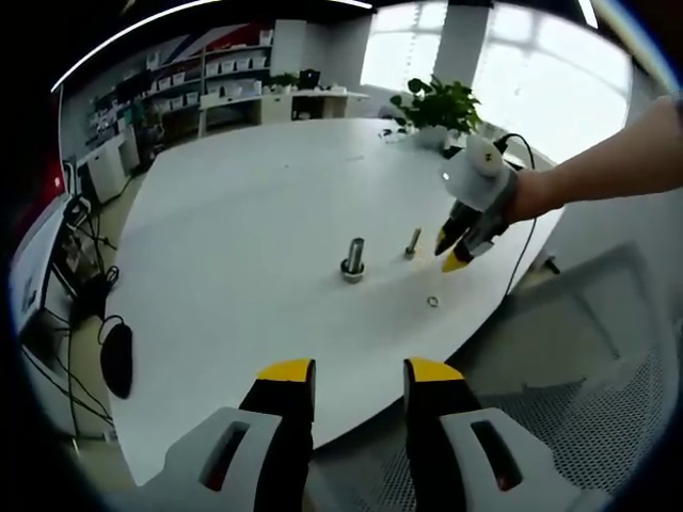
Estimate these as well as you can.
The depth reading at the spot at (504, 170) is 18 cm.
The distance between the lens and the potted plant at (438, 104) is 76 cm.
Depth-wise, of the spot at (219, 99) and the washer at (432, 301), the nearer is the washer at (432, 301).
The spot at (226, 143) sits 72 cm from the camera.
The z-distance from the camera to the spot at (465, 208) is 29 cm.
